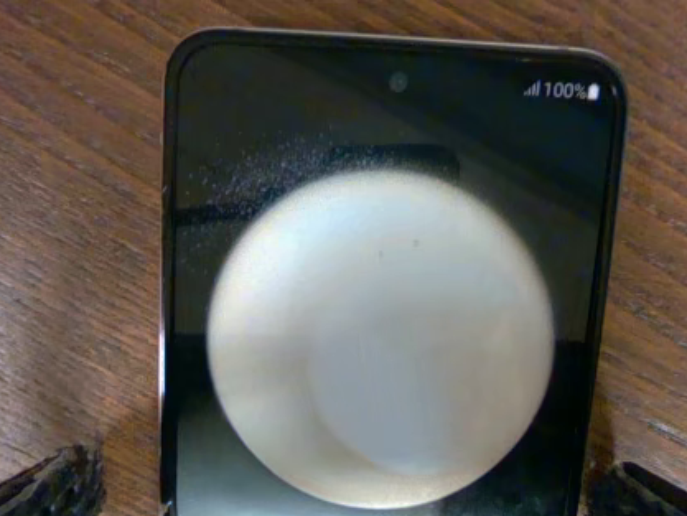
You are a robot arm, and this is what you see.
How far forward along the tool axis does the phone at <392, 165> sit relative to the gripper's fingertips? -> 1.5 cm
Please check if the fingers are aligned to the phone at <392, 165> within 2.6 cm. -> no
